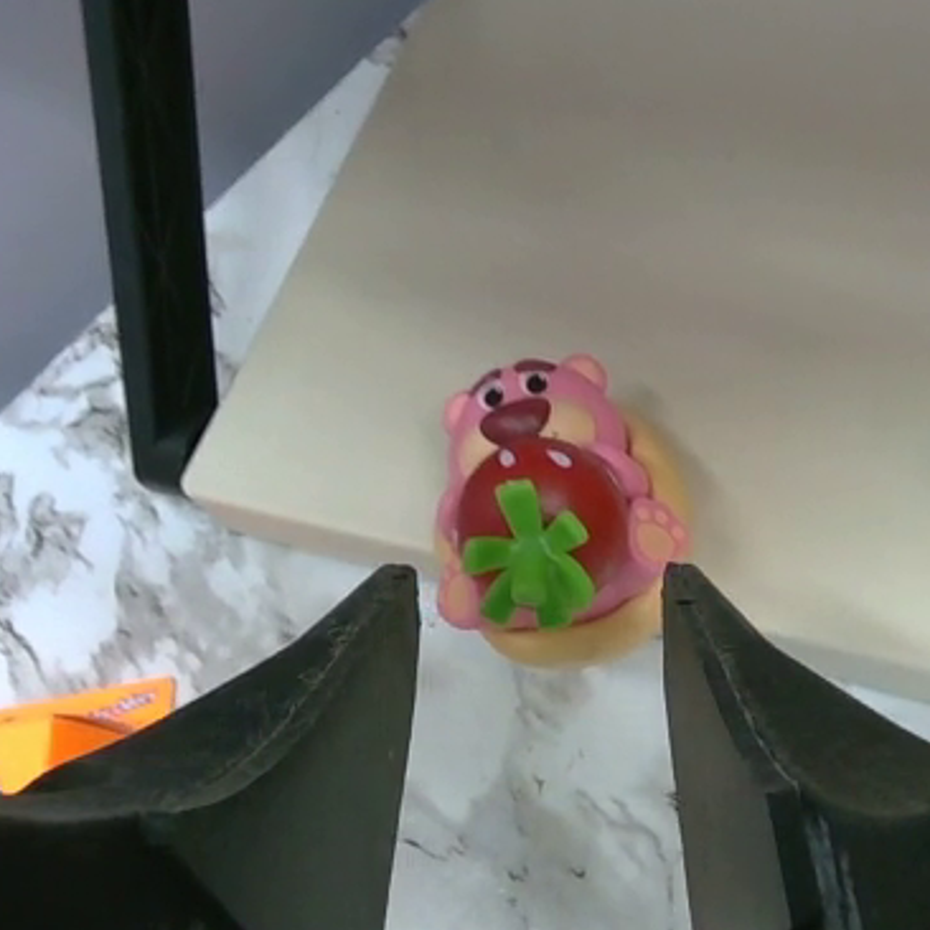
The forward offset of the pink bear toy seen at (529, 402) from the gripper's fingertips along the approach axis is 0.05 metres.
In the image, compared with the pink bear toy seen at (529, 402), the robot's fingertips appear lower.
